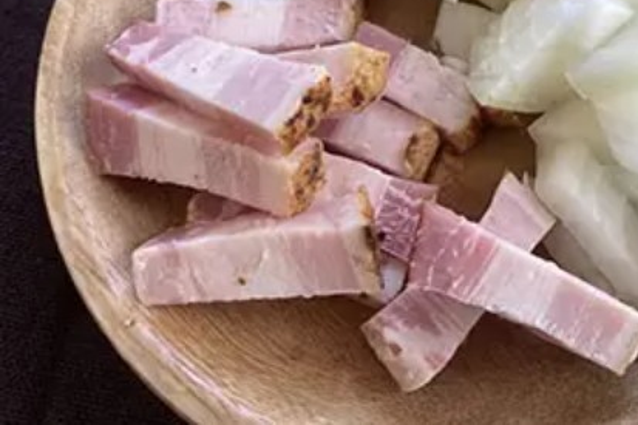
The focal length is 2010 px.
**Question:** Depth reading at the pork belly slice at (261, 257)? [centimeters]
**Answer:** About 41.0 cm

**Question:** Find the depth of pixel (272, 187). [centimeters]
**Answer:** About 40.8 cm

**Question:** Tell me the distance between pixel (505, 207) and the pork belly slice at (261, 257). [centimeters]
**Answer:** About 5.3 cm

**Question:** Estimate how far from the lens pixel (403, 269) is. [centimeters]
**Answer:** About 42.4 cm

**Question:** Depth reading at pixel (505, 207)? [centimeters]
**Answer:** About 42.5 cm

